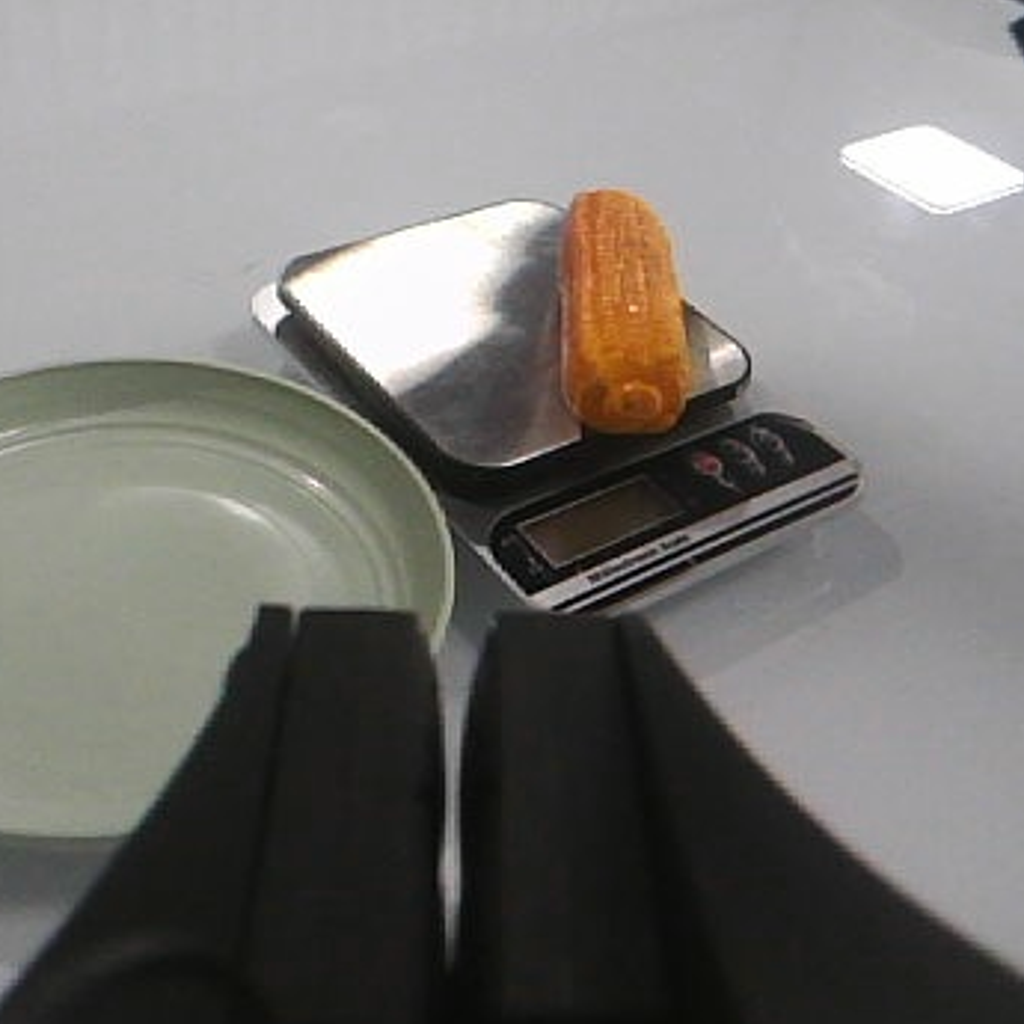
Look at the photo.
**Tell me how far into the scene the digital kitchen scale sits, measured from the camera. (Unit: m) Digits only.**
0.523

